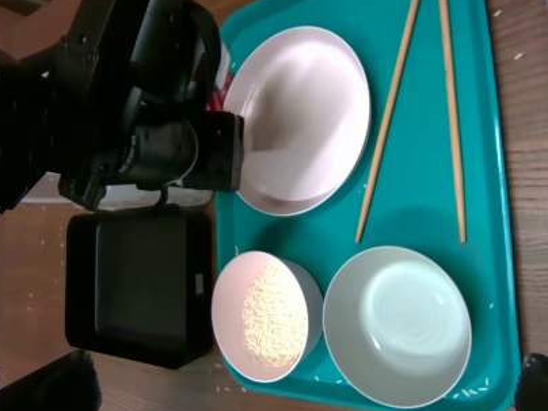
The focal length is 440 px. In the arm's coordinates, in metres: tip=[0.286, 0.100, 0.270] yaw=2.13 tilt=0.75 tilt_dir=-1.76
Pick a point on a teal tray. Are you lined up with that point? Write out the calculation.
Teal tray: at (353, 4)
Spot straight below the gripper: (515, 283)
Offset right in the image: about -0.139 m
Offset up in the image: about 0.252 m
Image right, in the arm's axes = (cos(yaw), sin(yaw)) = (cos(2.13), sin(2.13)) = (-0.531, 0.848)
Image up, in the arm's axes = (-sin(yaw), cos(yaw)) = (-0.848, -0.531)
Move = offset right * image right + offset up * image up = -0.139 * (-0.531, 0.848) + 0.252 * (-0.848, -0.531) = (-0.140, -0.252) m
Goal = tip + move = (0.286, 0.100) + (-0.140, -0.252) = (0.146, -0.152) m
Distance to move = sqrt((-0.140)^2 + (-0.252)^2) = 0.288 m
Lined up (within 0.02 m)? 0.288 >= 0.02, so no
